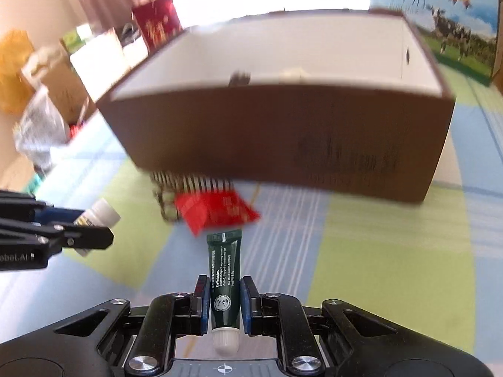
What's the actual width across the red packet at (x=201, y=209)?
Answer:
3.3 cm.
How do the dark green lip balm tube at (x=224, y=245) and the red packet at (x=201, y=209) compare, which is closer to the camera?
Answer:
The dark green lip balm tube.
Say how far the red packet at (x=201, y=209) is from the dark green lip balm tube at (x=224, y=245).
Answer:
10.6 cm.
